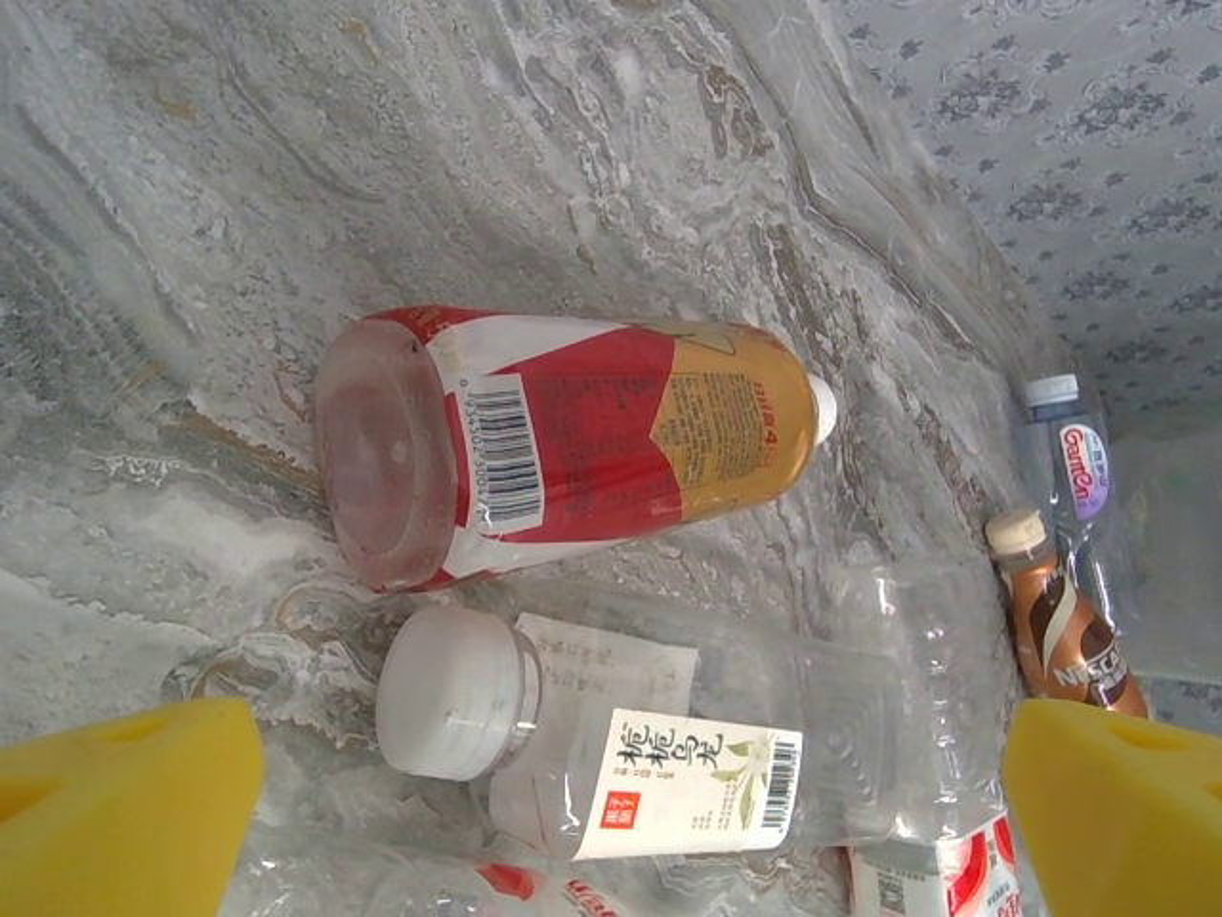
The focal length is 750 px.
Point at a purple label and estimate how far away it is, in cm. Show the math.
Position in the image: (1083, 449)
Edge pixels: (1078, 424), (1096, 513)
Span in pixels = √((1096 − 1078)² + (513 − 424)²) = 91 px
True span ≈ 6.0 cm
Depth = focal length × true span ÷ span in pixels = 750 × 6.0 ÷ 91 = 49.5 cm
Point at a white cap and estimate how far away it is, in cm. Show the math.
Position in the image: (455, 682)
Edge pixels: (435, 776), (479, 613)
Span in pixels = √((479 − 435)² + (776 − 613)²) = 169 px
True span ≈ 3.8 cm
Depth = focal length × true span ÷ span in pixels = 750 × 3.8 ÷ 169 = 16.9 cm
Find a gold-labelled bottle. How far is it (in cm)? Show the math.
Position in the image: (1072, 660)
Edge pixels: (1016, 644), (1091, 606)
Span in pixels = √((1091 − 1016)² + (644 − 606)²) = 84 px
True span ≈ 4.9 cm
Depth = focal length × true span ÷ span in pixels = 750 × 4.9 ÷ 84 = 43.8 cm
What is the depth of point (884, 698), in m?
0.352
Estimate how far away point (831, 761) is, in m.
0.307
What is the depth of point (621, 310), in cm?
28.1
